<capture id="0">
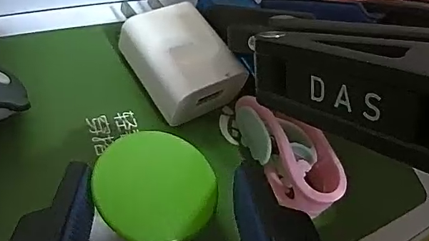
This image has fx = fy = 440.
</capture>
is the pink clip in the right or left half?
right
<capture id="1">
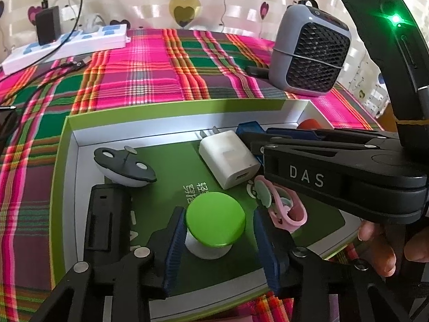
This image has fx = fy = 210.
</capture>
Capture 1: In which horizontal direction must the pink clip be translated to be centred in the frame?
left
